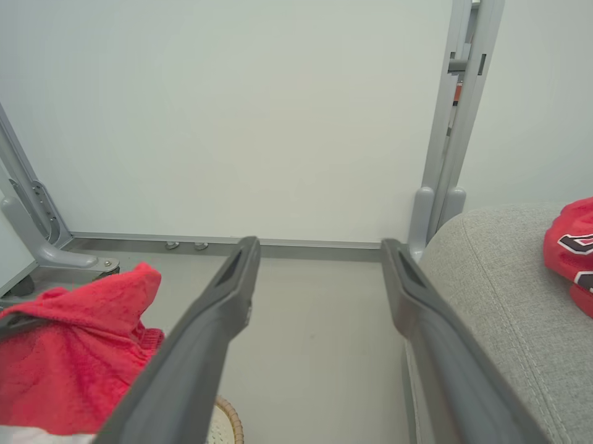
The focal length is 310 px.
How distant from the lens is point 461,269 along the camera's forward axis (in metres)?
0.318

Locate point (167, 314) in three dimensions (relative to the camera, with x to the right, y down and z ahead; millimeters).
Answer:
(-280, 202, 671)

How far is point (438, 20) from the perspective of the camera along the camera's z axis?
0.475 metres

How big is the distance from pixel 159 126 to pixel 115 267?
0.344 m

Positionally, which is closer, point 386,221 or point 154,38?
point 154,38

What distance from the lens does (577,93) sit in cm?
49.1

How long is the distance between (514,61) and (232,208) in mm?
623

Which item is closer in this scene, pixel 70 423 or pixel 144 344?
pixel 70 423

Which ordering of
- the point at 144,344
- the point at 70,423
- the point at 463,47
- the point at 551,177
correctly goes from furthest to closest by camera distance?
the point at 551,177 > the point at 463,47 > the point at 144,344 > the point at 70,423

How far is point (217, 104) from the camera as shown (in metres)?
0.597

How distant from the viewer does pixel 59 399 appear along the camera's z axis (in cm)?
20.9

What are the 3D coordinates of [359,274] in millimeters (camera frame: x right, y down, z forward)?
(158, 131, 739)

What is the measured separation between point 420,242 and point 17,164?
0.950m

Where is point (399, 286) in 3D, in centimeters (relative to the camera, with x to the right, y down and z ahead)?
(3.1, 1.9, 8.8)

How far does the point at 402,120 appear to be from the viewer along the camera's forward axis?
22.31 inches

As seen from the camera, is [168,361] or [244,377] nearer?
[168,361]

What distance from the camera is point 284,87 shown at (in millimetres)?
564

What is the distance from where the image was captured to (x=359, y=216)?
692 mm

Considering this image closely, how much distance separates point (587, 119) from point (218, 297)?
729 mm

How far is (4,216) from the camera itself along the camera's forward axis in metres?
0.648

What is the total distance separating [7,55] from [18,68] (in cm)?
2.8

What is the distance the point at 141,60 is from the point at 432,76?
538 millimetres

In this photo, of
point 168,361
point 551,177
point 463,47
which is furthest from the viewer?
point 551,177
